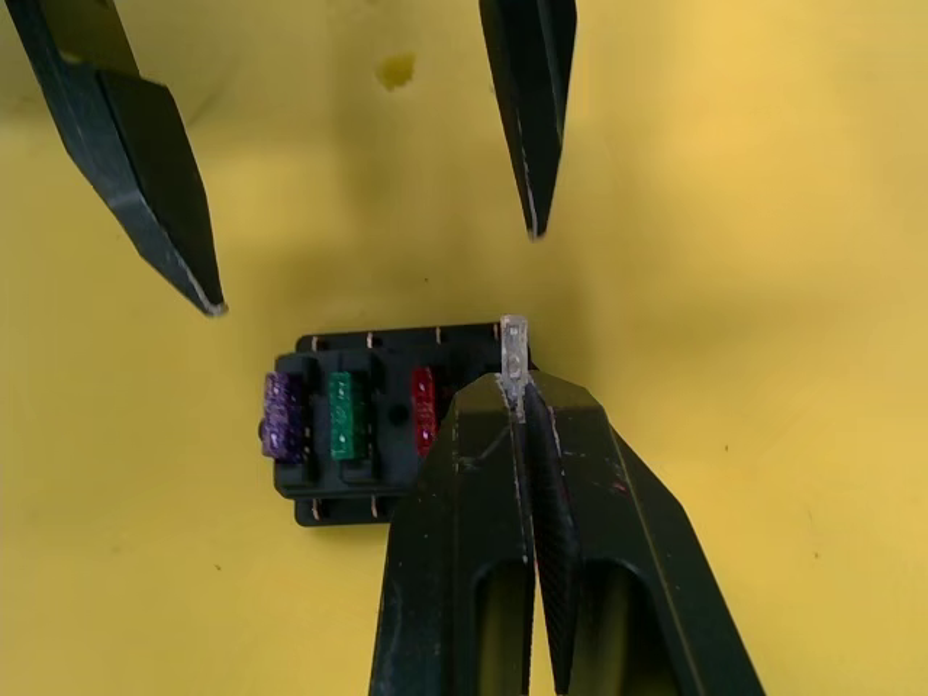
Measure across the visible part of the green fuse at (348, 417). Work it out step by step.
Physical size ≈ 1.9 cm
Edges: (346, 371), (350, 458)
Apparent size = √((350 − 346)² + (458 − 371)²) = 87 px
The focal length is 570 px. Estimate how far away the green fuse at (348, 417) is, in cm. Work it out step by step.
Depth = focal length × physical size ÷ apparent size = 570 × 1.9 ÷ 87 = 12.4 cm
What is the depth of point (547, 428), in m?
0.075
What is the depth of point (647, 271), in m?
0.153
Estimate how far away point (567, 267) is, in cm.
15.5
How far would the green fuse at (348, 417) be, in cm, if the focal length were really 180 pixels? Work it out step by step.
Depth = focal length × physical size ÷ apparent size = 180 × 1.9 ÷ 87 = 3.9 cm
